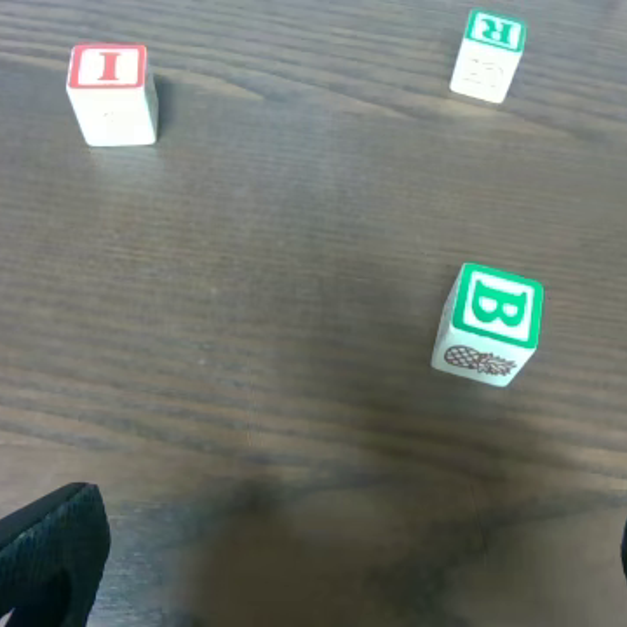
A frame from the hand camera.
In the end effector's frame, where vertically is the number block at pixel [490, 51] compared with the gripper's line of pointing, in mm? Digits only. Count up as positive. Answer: 66
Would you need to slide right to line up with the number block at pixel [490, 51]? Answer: Yes
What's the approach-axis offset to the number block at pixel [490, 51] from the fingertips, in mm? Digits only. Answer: 235
